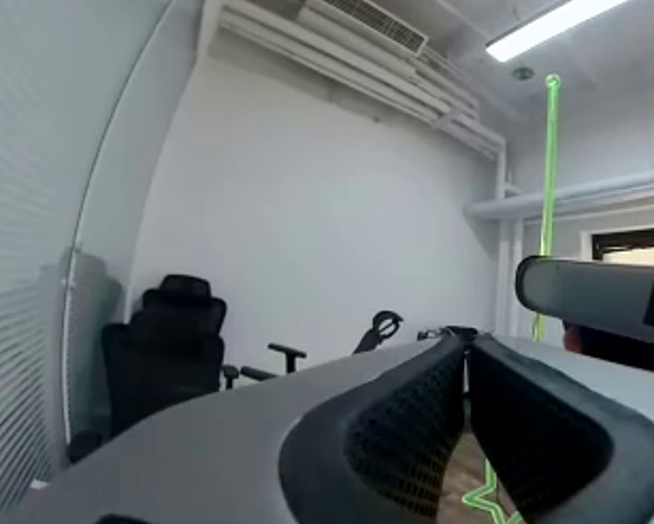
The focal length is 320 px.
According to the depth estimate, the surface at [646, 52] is 1.41 metres from the camera.
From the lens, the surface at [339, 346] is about 2.81 metres away.
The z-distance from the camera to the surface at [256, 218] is 2.56 metres.
